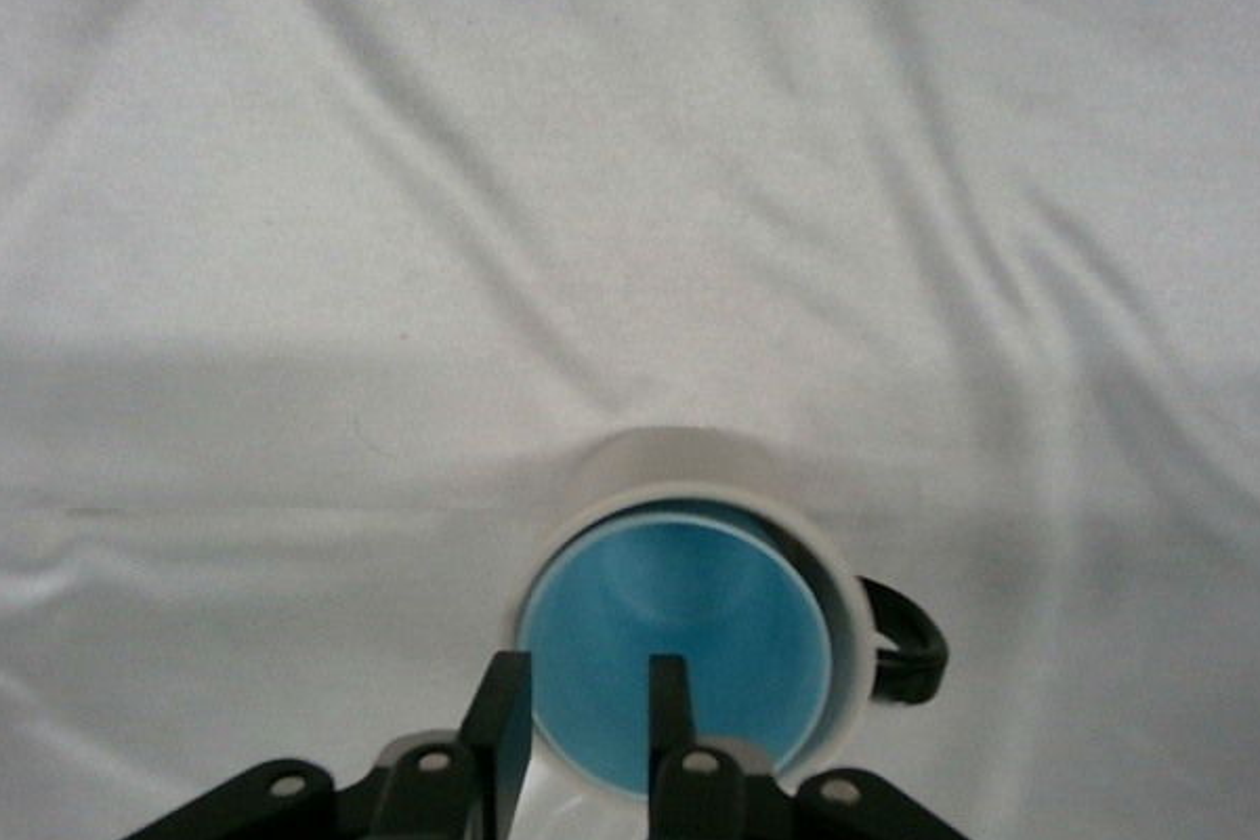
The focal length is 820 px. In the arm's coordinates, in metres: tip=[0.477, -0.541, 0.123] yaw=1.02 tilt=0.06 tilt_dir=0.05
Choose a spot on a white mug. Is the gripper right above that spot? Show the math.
White mug: at (845, 576)
Going straight down, the gripper lands at: (594, 582)
Gap right in the image ≈ 0.068 m
Gap up in the image ≈ 0.009 m
Image right, in the arm's axes = (cos(yaw), sin(yaw)) = (cos(1.02), sin(1.02)) = (0.523, 0.852)
Image up, in the arm's axes = (-sin(yaw), cos(yaw)) = (-0.852, 0.523)
Move = gap right × image right + gap up × image up = 0.068 × (0.523, 0.852) + 0.009 × (-0.852, 0.523) = (0.028, 0.063) m
Goal = tip + move = (0.477, -0.541) + (0.028, 0.063) = (0.505, -0.478) m
Length of the move = √(0.028² + 0.063²) = 0.069 m
Lined up (within 0.02 m)? 0.069 ≥ 0.02, so no
